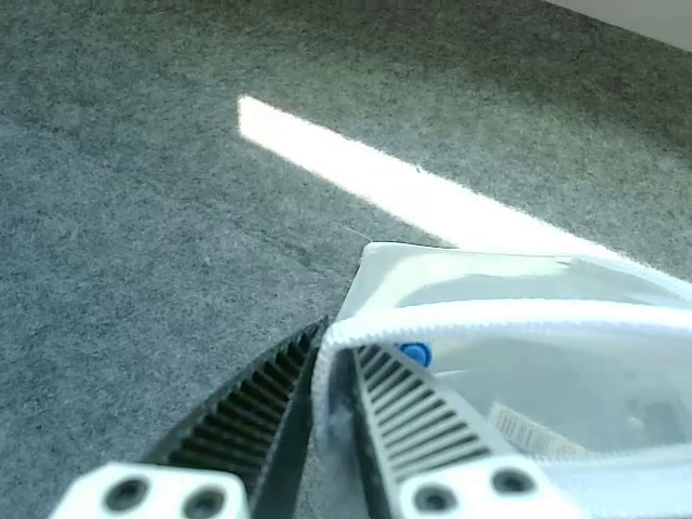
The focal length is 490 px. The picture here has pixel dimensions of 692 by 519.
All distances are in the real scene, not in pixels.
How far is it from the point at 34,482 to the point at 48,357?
6.7 centimetres

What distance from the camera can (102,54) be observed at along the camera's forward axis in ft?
1.232

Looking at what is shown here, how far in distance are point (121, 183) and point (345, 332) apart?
0.881ft

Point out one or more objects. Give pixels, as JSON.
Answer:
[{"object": "pouch", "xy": [519, 358]}]

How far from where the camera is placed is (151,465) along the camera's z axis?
0.080 metres

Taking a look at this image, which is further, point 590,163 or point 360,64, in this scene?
point 360,64

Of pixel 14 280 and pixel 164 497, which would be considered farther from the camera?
pixel 14 280

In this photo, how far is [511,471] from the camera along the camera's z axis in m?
0.076

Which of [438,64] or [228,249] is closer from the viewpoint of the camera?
[228,249]

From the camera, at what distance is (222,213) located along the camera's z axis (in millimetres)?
320

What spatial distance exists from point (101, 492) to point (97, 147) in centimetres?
32.2

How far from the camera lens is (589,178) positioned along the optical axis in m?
0.336

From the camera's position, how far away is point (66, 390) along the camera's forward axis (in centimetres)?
27.4

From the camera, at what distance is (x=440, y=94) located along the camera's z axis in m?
0.363

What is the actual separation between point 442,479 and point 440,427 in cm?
1.8

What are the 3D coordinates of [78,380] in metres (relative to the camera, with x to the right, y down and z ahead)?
(-0.151, 0.068, 0.276)

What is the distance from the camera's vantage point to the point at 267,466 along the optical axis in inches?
3.32

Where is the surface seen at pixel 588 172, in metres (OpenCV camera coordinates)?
(0.167, -0.060, 0.338)
